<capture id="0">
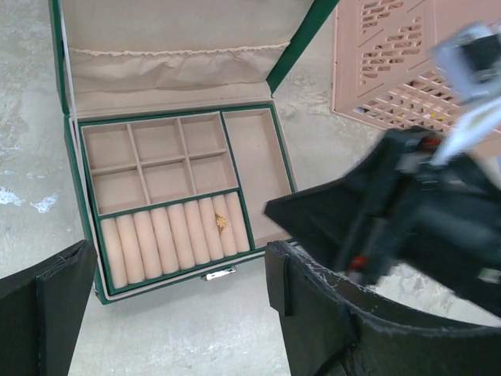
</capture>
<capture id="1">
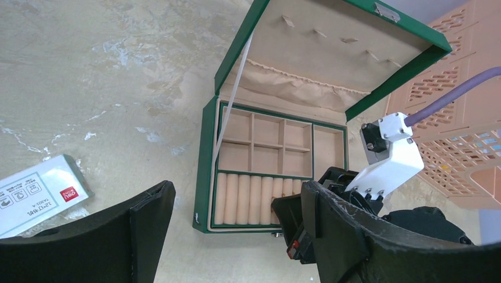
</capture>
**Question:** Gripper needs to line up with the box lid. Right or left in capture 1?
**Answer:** right

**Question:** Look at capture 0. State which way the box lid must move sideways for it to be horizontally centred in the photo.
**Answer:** right

